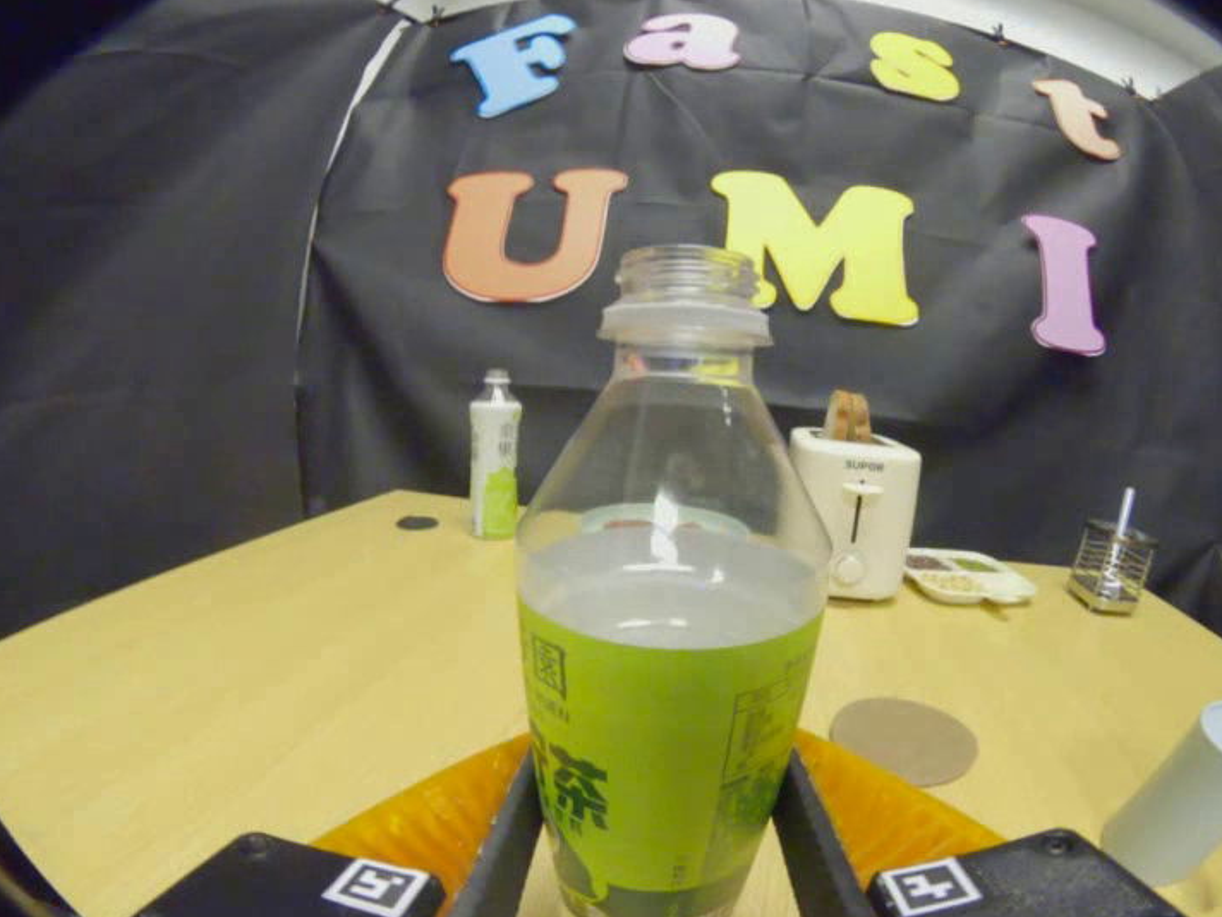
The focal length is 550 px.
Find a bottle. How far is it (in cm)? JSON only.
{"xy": [670, 545], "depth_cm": 9.3}
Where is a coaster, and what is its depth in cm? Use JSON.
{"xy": [898, 734], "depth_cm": 29.1}
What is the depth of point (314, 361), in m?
0.752
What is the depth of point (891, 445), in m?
0.532
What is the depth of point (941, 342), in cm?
72.0
